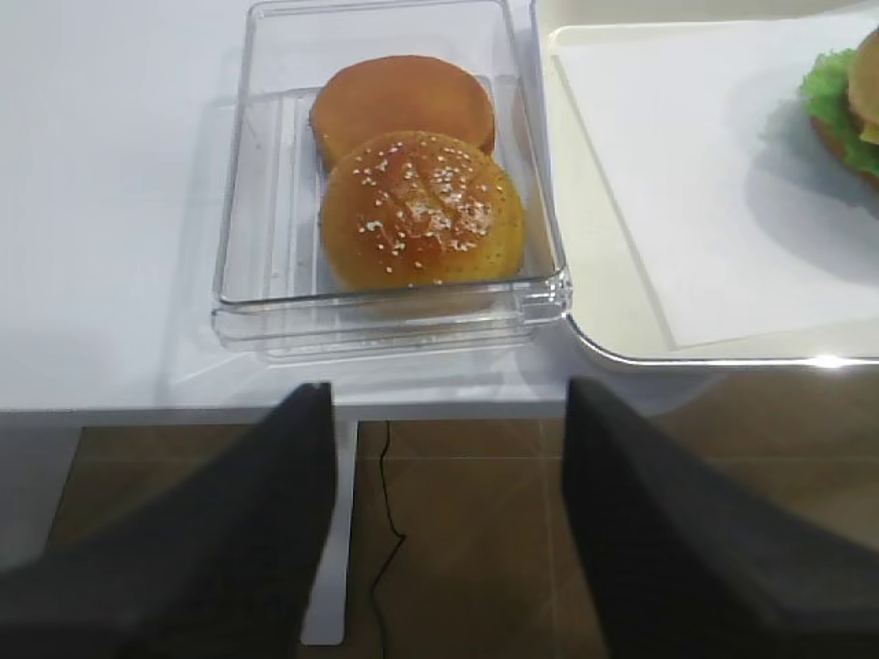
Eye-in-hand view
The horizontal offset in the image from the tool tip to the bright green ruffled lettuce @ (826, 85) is 192 mm right.
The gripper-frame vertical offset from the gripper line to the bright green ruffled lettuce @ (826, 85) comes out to 45 mm up.
